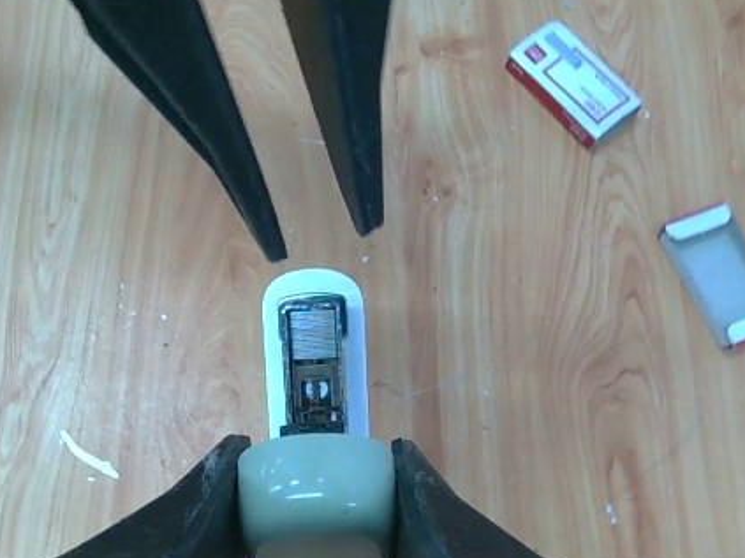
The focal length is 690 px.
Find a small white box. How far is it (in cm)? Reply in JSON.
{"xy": [585, 94], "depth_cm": 36.6}
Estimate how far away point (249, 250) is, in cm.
34.3
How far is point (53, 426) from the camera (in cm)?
31.2
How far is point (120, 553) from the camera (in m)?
0.084
